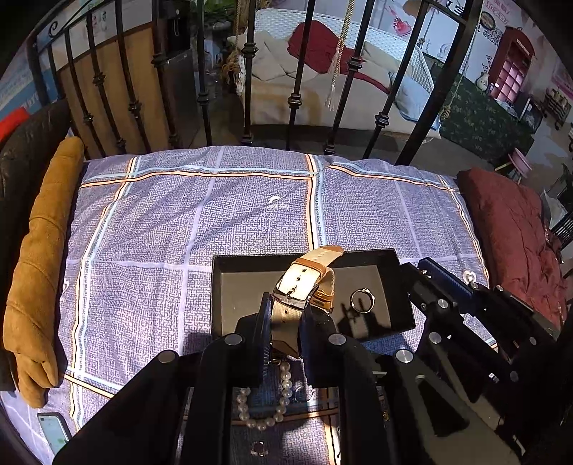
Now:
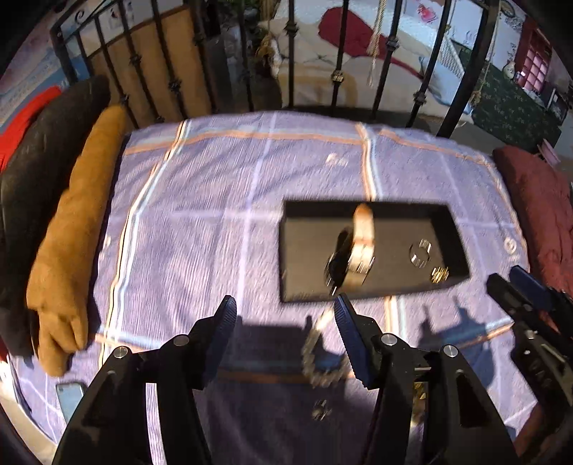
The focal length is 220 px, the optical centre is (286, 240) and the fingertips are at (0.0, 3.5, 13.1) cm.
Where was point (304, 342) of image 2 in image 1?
[239, 392]
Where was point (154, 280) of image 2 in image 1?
[107, 328]
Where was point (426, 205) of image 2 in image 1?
[371, 251]
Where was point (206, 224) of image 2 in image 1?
[149, 274]
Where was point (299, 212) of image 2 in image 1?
[232, 267]
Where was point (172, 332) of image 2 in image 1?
[125, 377]
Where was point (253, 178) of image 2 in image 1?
[192, 226]
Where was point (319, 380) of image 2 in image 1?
[255, 424]
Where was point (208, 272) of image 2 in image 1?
[151, 324]
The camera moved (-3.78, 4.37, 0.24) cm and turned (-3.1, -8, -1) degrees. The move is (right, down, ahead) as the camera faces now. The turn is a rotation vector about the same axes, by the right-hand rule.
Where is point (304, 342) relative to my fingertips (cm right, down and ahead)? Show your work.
Match in image 1: (239, 392)
Lens distortion: too large to triangulate
Depth by eye ≈ 18.3 cm
Right of the camera ≈ 1.6 cm
Down from the camera ≈ 9.2 cm
Offset = (right, down, depth) - fingertips = (1.6, 9.2, 18.3) - (0.0, 3.5, 13.1) = (1.6, 5.7, 5.2) cm
If I closed now, would that point be between the fingertips? no
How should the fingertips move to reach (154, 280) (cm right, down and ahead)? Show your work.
Match in image 1: (107, 328)
Lens distortion: too large to triangulate
Depth by eye ≈ 20.3 cm
Right of the camera ≈ -14.2 cm
Down from the camera ≈ 4.3 cm
Offset = (right, down, depth) - fingertips = (-14.2, 4.3, 20.3) - (0.0, 3.5, 13.1) = (-14.2, 0.8, 7.2) cm
If I closed now, would that point be between the fingertips? no
